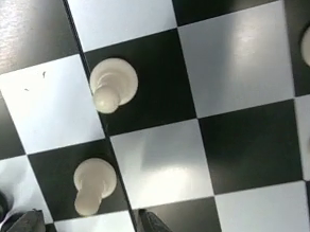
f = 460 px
Operator: Width across the cream pawn at 92,185, please. In meters, please.
Robot: Approximately 0.015 metres.
Operator: What is the distance between the camera and the board at 237,57? In meters, please.
Robot: Approximately 0.145 metres.
Operator: Guess how far the cream pawn at 92,185 is from the lens. In meters, please.
Robot: Approximately 0.168 metres.
